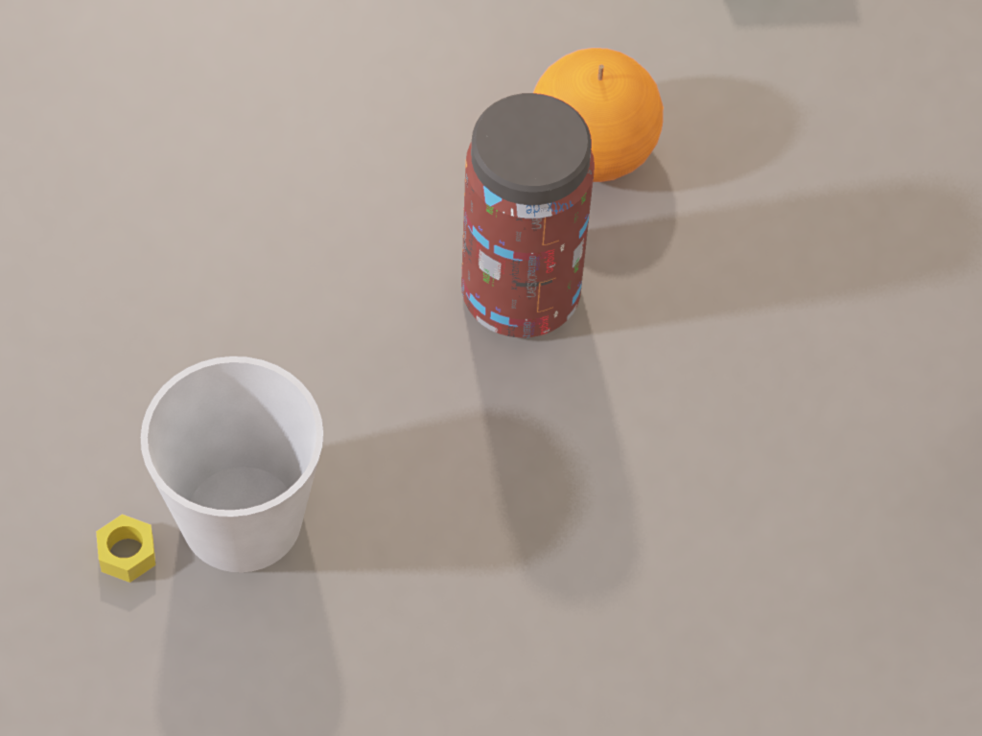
What's the camera depth reading for the nut at [120, 533] (meters)? Leave out the unit.

1.26

Work out how far the jar at [526, 215] is from the camera's viewpoint. (Unit: meters) Leave out the unit.

1.23

What is the true 3D distance from the cup at [234, 458] to the nut at [120, 533] (meters)? Leave out the unit.

0.06

Please estimate how far pixel [544, 295] lies from the jar at [526, 215]. (Unit: meters) Leave out the unit.

0.07

I need to know: is the cup at [234, 458] over 3 m from the camera? Return a boolean.

false

Camera-to-pixel [544, 295] range (meters)? Leave out the unit.

1.29

how far apart pixel [86, 248] and pixel [339, 184]
(Unit: meters) Leave out the unit.

0.13

